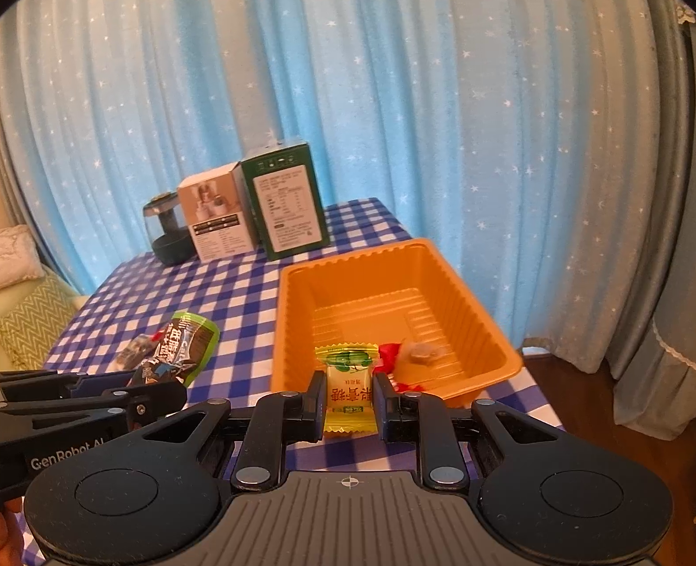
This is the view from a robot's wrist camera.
1. How far does the point at [465, 399] lie from the point of view of this shot? A rough figure will do.
28 centimeters.
2. depth of the light yellow candy at [348, 388]
A rough figure will do.
13 centimeters.
3. i need the depth for the orange tray at [479, 313]
A rough figure will do.
31 centimeters.
4. camera to the point at [565, 392] distance pls
A rough figure will do.
104 centimeters.
5. Looking at this photo, what's the depth of the point at [249, 117]? A rough figure will do.
73 centimeters.
6. Between the orange tray at [479, 313] and the light yellow candy at [348, 388], what's the distance? A rough figure will do.
22 centimeters.
7. How far apart are the point at [112, 140] and the point at [83, 367] in real space, point to point? A rough figure will do.
83 centimeters.
